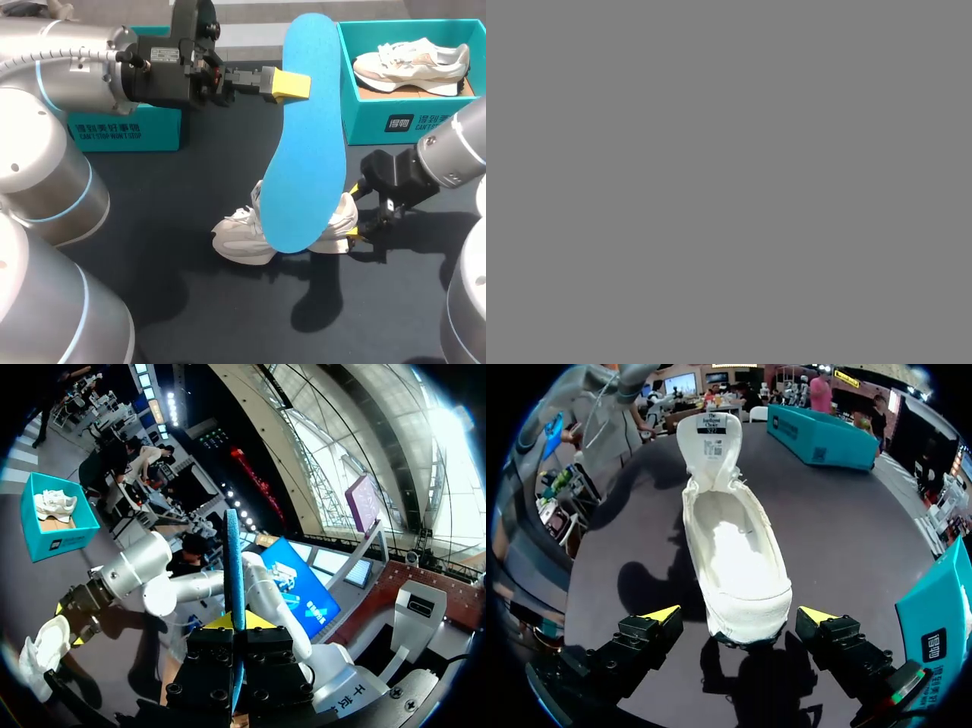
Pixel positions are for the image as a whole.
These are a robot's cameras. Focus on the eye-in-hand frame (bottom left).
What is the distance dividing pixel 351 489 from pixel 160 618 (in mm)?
2259

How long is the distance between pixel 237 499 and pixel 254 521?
3.728 feet

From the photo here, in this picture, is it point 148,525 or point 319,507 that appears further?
point 319,507

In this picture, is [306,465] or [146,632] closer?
[146,632]

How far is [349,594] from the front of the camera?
2187 millimetres

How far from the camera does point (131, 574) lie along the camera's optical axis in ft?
0.983

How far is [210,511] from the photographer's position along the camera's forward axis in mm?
6164

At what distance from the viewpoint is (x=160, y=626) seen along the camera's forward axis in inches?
28.27

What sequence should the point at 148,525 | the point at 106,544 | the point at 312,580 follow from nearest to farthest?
the point at 106,544 → the point at 312,580 → the point at 148,525

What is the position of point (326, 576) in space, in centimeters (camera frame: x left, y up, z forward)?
(-182.6, -55.9, 306.5)

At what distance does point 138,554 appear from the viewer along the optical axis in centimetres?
31.7

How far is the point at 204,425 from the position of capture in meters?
5.079

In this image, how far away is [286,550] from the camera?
1.561 meters

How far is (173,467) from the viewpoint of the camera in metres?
5.446

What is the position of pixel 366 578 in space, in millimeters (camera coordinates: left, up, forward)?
(-2123, -496, 2094)

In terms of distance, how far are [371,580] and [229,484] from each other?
19.024 ft

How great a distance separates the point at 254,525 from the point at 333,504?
10.904 feet
